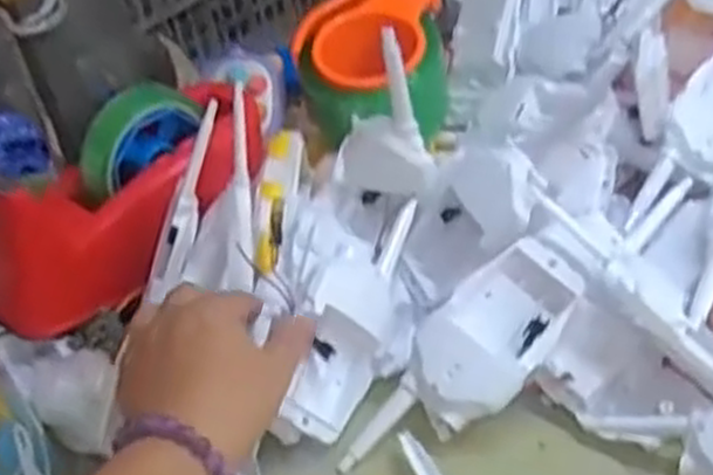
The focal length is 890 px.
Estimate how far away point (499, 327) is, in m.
0.48
